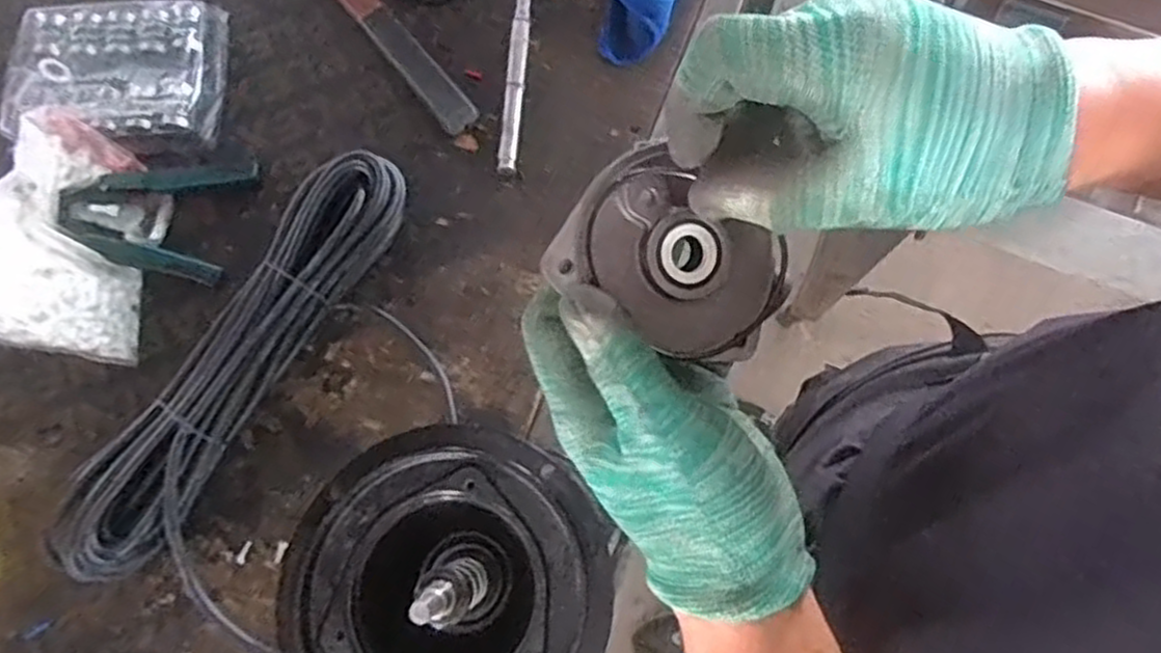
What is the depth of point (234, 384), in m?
0.56
